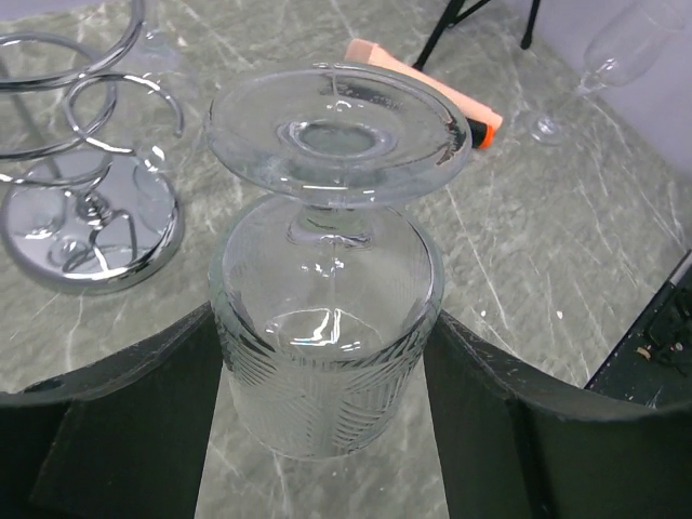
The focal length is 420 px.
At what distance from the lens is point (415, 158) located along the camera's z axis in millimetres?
94

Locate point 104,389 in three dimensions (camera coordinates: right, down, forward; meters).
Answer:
(-0.042, 0.022, 0.074)

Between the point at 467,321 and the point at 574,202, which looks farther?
the point at 574,202

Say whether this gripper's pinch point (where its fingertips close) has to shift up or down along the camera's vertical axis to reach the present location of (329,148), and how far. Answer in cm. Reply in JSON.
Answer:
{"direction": "up", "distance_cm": 4.3}

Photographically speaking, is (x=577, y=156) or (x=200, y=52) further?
(x=577, y=156)

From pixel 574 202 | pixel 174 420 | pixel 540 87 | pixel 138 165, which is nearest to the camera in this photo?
pixel 174 420

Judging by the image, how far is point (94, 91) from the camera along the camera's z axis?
1.489 feet

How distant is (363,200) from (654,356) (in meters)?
0.581

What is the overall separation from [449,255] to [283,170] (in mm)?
429

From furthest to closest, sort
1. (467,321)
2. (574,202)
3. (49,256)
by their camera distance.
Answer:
(574,202), (467,321), (49,256)

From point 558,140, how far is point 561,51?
240 millimetres

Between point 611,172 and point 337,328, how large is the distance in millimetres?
706

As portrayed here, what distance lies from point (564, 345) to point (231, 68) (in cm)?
52.2

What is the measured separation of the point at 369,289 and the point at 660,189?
76.1cm

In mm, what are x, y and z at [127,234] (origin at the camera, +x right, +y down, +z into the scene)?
(-195, -25, 378)

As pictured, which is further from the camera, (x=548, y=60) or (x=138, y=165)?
(x=548, y=60)

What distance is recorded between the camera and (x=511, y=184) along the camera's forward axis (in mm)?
578

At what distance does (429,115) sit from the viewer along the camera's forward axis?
10.4 centimetres

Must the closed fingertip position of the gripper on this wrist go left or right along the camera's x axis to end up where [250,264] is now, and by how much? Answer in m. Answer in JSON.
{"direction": "left", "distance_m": 0.019}

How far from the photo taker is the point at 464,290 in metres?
0.481

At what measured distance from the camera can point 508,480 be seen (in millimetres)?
69

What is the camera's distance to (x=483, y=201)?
549 millimetres

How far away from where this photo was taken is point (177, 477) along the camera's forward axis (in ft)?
0.323

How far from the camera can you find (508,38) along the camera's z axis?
737 millimetres

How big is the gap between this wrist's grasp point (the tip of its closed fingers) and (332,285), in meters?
0.039

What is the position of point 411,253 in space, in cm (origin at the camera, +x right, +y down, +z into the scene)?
(1.9, -0.2, 11.9)

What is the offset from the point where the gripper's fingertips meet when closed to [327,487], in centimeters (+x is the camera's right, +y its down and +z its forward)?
(-0.9, 17.2, 20.6)
